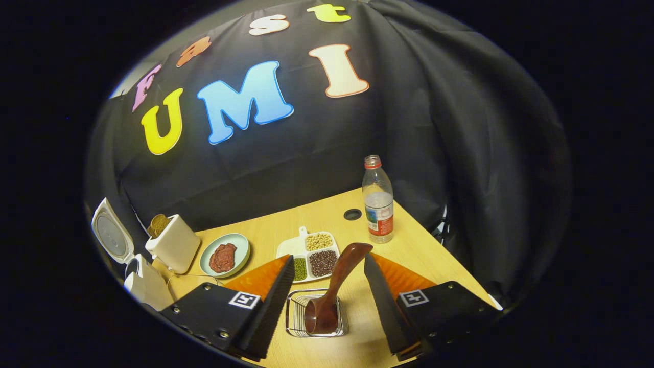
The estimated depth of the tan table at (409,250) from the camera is 29.2 cm.
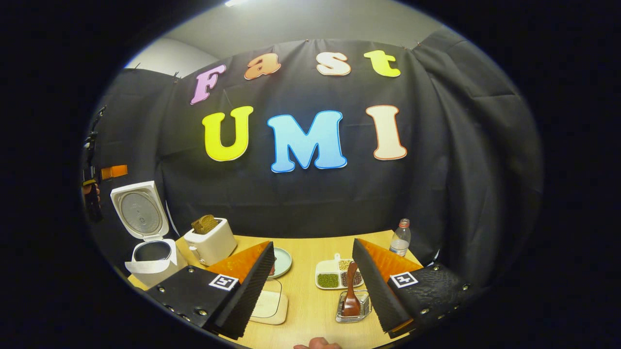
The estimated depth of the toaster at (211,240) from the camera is 42.1 cm.
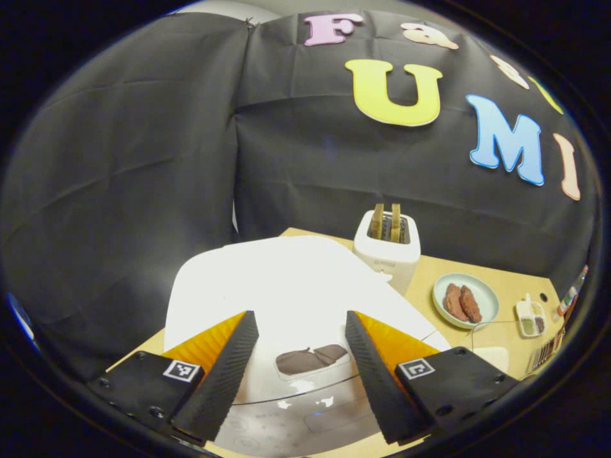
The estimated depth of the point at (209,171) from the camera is 73.2 cm.
